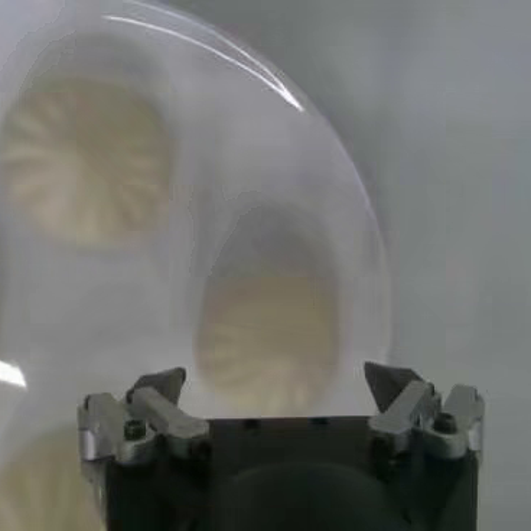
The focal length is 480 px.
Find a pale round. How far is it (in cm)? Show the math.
Position in the image: (82, 137)
Endpoints: (0, 162), (169, 162)
Size in pixels = 169 - 0 = 169 px
Actual size ≈ 8.4 cm
Depth = focal length * actual size / size in pixels = 480 * 8.4 / 169 = 23.9 cm
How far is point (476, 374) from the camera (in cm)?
32.2
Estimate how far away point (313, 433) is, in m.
0.16
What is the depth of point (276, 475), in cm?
13.4
